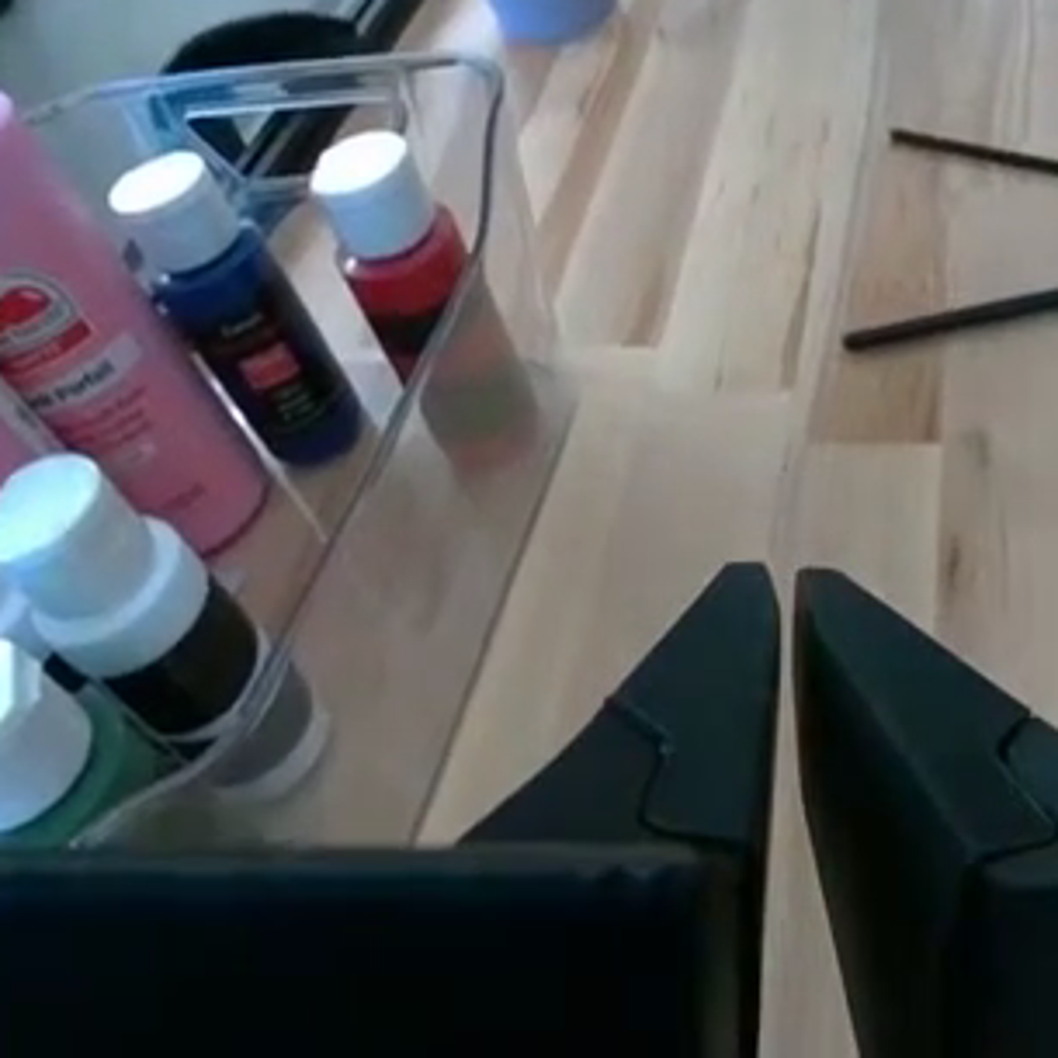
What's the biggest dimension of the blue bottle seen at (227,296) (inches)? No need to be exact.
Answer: 4 inches
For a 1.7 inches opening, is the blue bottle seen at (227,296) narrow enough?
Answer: Yes
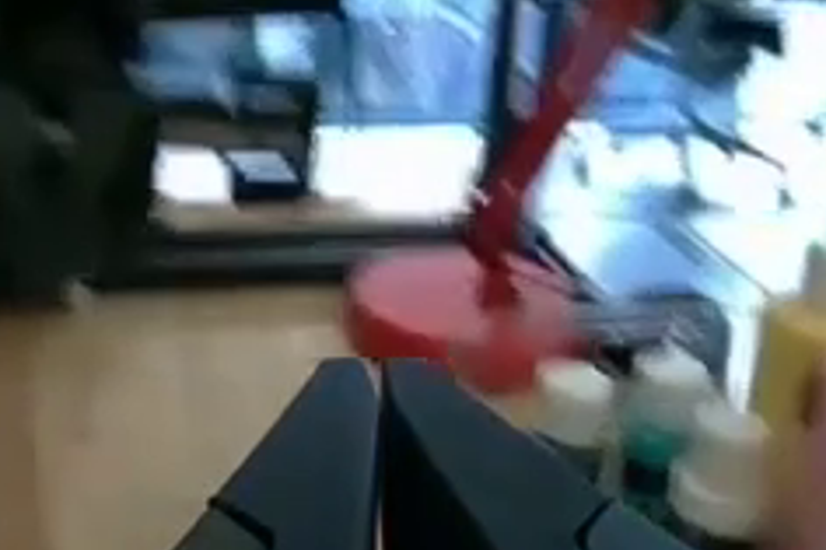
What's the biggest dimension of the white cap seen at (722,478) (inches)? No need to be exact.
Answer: 2 inches
